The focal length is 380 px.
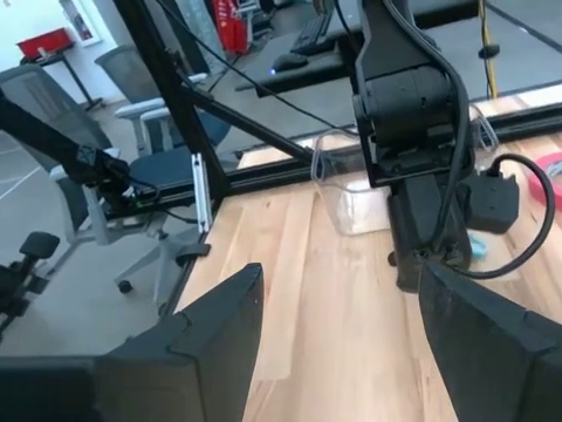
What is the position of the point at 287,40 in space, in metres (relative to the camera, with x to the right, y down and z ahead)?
(0.027, -0.662, 1.476)

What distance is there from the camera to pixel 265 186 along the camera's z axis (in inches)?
30.47

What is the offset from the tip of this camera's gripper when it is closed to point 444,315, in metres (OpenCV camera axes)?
(0.020, 0.005, -0.022)

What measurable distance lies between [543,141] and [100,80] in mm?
6057

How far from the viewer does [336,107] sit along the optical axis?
3050 millimetres

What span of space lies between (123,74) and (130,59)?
137mm

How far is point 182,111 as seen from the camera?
695mm

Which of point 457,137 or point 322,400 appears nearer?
point 457,137

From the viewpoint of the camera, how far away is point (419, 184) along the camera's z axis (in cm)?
27.9

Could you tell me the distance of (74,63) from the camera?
5.487 m

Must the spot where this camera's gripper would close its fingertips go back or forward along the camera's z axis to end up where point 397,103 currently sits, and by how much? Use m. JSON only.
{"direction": "forward", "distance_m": 0.157}

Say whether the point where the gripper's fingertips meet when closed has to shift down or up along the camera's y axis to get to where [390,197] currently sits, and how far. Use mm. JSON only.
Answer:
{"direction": "up", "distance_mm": 30}

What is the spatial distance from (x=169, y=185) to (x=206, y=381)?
859 millimetres

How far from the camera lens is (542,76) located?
2.614m

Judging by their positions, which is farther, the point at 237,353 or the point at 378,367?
the point at 378,367

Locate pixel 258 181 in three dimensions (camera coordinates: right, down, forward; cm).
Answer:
(-4.5, -6.0, 77.8)

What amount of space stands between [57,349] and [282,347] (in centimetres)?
185.9

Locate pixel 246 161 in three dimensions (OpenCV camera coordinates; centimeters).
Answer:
(-7.9, -11.5, 89.2)

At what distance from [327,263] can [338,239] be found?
0.163 ft

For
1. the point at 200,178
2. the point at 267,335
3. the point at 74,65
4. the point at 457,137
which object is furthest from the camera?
the point at 74,65

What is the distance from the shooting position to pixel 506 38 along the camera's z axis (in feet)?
11.266

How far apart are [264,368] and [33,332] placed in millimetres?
2132

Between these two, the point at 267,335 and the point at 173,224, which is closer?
the point at 267,335

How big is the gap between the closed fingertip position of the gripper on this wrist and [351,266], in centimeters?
43.0

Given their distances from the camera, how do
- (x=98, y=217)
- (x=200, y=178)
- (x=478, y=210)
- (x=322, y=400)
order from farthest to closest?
(x=98, y=217) → (x=200, y=178) → (x=322, y=400) → (x=478, y=210)

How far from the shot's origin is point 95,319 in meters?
1.977

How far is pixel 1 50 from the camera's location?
205.37 inches
